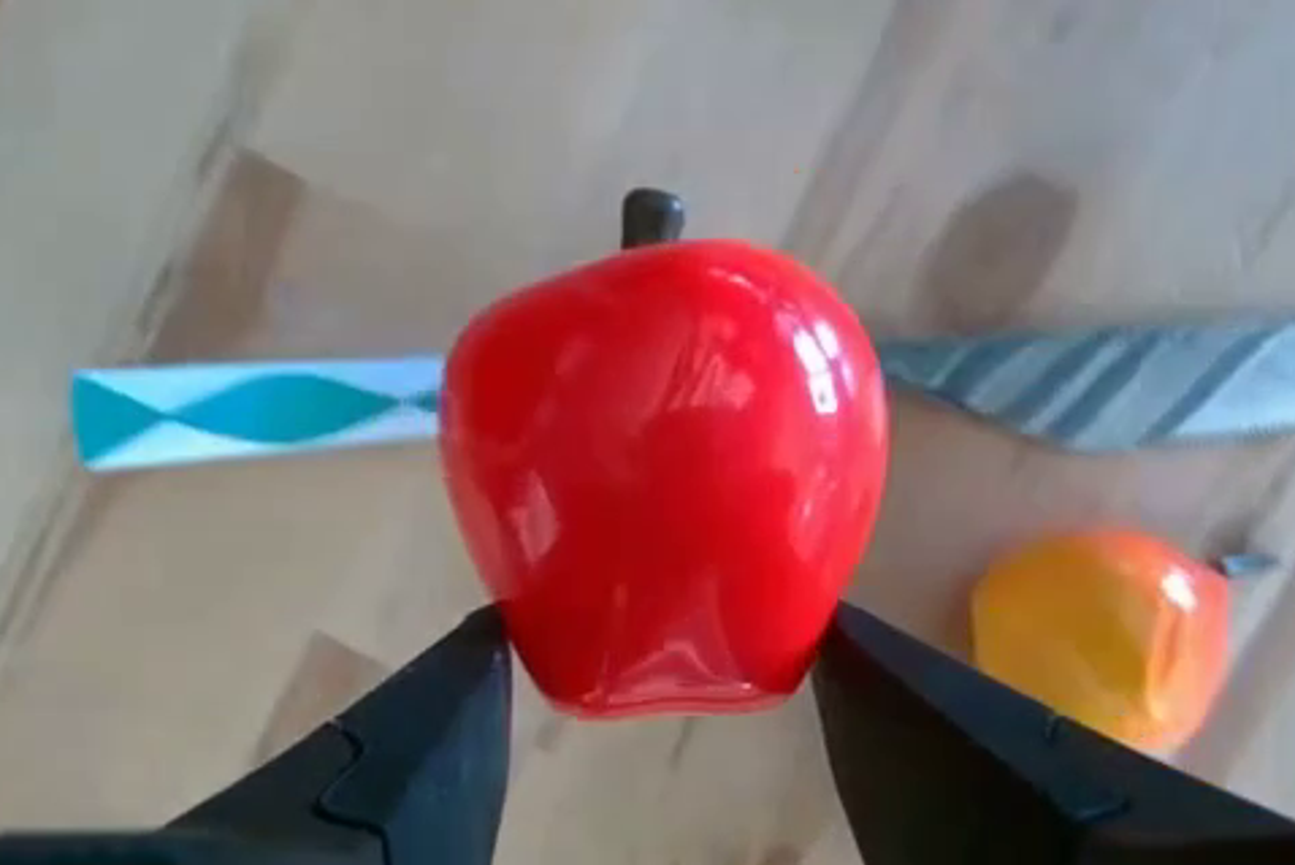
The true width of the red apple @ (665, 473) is 1.8 in.
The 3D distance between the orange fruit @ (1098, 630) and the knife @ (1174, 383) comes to 1.8 in.
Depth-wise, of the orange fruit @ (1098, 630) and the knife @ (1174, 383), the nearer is the orange fruit.
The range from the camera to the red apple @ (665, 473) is 3.4 in.
